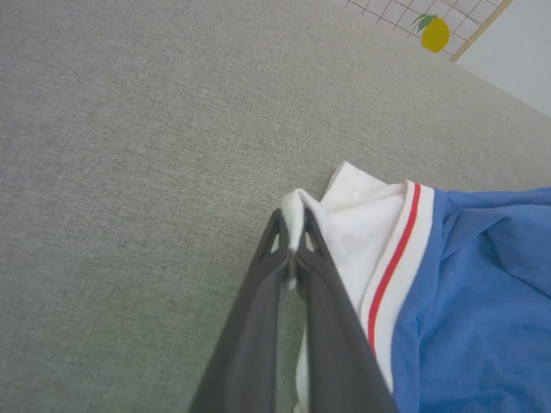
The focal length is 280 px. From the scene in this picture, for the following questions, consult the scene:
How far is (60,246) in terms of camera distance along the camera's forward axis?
124mm

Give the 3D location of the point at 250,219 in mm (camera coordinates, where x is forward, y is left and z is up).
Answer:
(153, 14, -7)

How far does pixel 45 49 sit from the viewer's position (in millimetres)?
162

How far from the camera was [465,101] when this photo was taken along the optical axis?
282 millimetres

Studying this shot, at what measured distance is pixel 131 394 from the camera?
0.12 m

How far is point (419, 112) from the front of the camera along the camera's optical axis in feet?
0.79

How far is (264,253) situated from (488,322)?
0.17 metres

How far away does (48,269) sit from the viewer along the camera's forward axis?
0.394 feet

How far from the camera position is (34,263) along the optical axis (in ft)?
0.39

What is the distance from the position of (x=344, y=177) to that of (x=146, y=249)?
4.68 inches

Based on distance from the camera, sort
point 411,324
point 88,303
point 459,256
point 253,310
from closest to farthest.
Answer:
point 253,310
point 88,303
point 411,324
point 459,256

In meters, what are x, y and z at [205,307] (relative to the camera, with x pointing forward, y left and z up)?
(0.132, 0.033, -0.047)

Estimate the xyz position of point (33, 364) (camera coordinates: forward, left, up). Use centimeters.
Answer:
(10.9, 9.6, -6.3)

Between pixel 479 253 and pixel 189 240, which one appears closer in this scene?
pixel 189 240

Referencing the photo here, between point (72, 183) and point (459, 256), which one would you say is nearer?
point (72, 183)

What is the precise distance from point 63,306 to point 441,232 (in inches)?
7.77

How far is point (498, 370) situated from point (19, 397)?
234 mm

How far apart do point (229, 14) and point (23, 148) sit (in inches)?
7.22

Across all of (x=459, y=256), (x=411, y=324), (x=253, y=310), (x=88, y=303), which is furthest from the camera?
(x=459, y=256)

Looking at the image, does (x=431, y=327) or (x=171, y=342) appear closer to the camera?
(x=171, y=342)

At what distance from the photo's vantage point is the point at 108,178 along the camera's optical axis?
0.462 feet

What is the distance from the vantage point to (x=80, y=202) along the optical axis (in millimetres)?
133

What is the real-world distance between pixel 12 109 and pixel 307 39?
219 mm
